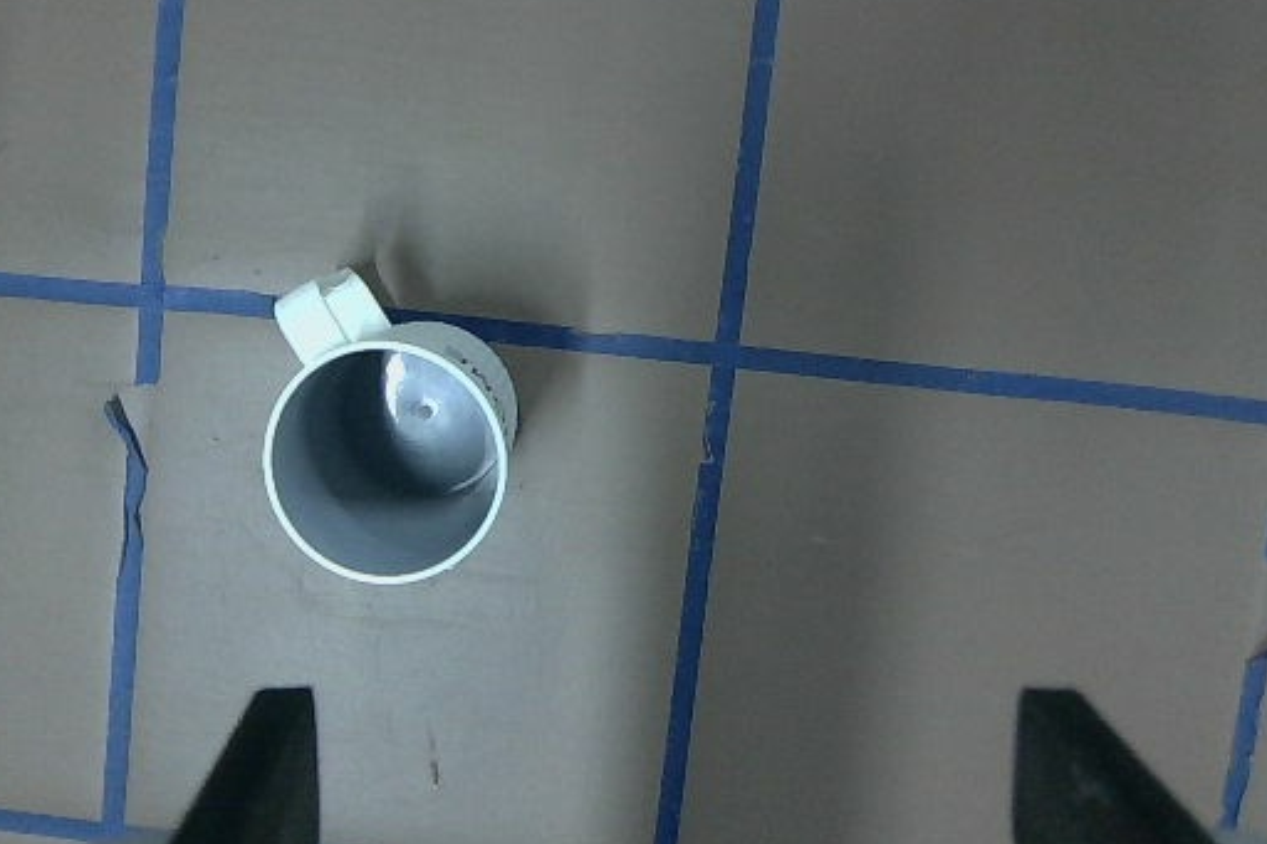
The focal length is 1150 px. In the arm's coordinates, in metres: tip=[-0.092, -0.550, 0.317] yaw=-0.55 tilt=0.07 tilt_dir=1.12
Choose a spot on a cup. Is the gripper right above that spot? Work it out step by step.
Cup: pixel (394, 424)
Going straight down, the gripper lands at: (610, 409)
Offset right in the image ≈ -0.090 m
Offset up in the image ≈ -0.005 m
Image right, in the arm's axes = (cos(yaw), sin(yaw)) = (cos(-0.55), sin(-0.55)) = (0.853, -0.523)
Image up, in the arm's axes = (-sin(yaw), cos(yaw)) = (0.523, 0.853)
Move = offset right · image right + offset up · image up = -0.090 · (0.853, -0.523) + (-0.005) · (0.523, 0.853) = (-0.079, 0.043) m
New position = tip + move = (-0.092, -0.550) + (-0.079, 0.043) = (-0.171, -0.507) m
Distance to move = √((-0.079)² + 0.043²) = 0.090 m
Lined up (within 0.02 m)? 0.090 ≥ 0.02, so no
